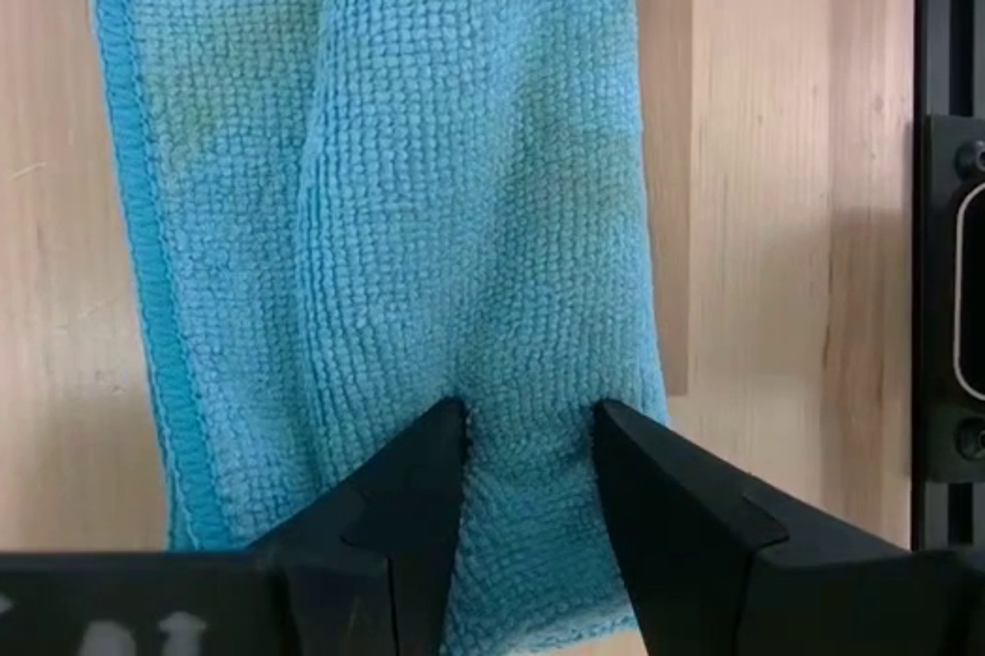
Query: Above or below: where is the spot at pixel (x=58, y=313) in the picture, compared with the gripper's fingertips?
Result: Above
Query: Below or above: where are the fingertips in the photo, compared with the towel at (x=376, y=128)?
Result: Below
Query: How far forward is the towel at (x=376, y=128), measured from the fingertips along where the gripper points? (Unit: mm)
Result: Around 6 millimetres
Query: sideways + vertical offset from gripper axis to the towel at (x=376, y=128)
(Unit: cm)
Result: 2.4 centimetres to the left, then 5.2 centimetres up
